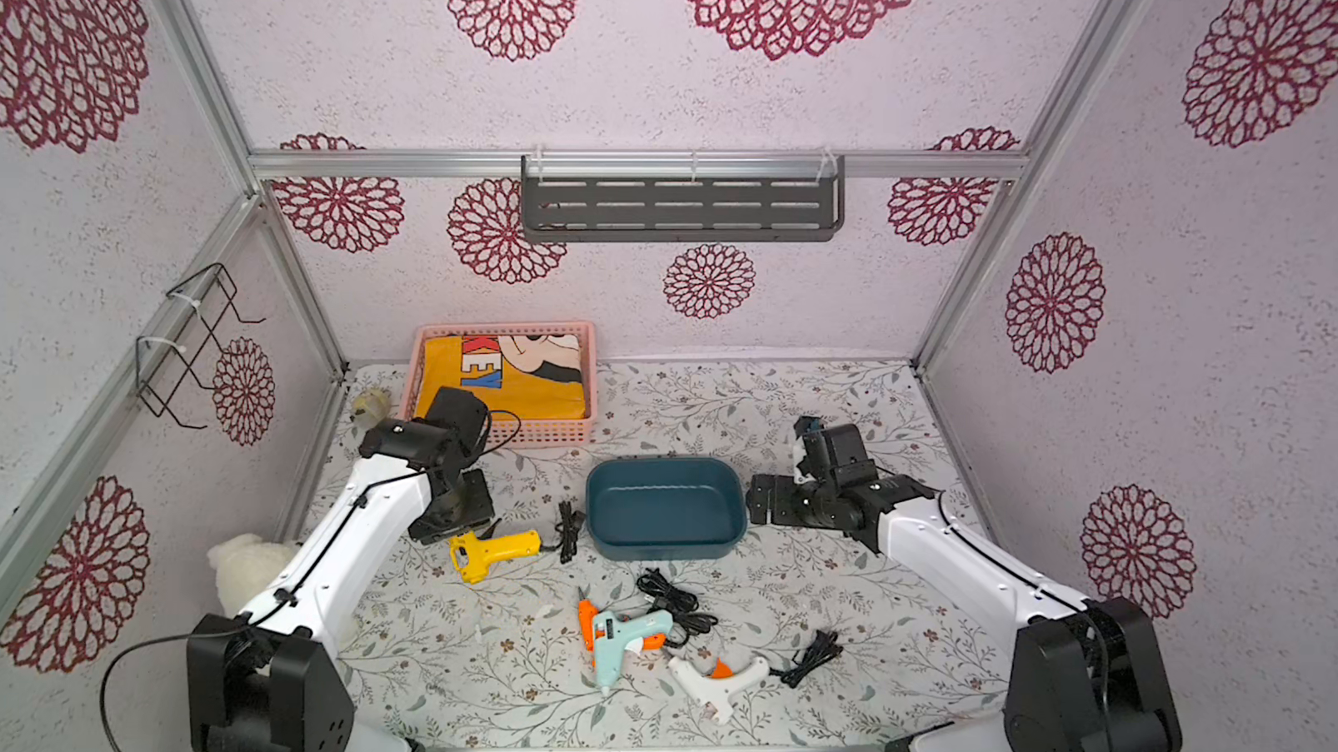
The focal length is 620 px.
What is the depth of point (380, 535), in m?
0.52
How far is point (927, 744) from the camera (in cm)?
63.6
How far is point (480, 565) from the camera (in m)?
0.80
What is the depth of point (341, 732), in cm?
47.0
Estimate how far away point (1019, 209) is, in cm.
99.1
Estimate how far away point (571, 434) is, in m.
1.08
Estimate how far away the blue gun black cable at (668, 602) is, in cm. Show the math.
Edges: (642, 571), (694, 634)
Real size ≈ 11.6 cm
Apparent size = √((694 - 642)² + (634 - 571)²) = 82 px
Depth = focal length × real size / apparent size = 620 × 11.6 / 82 = 87.7 cm
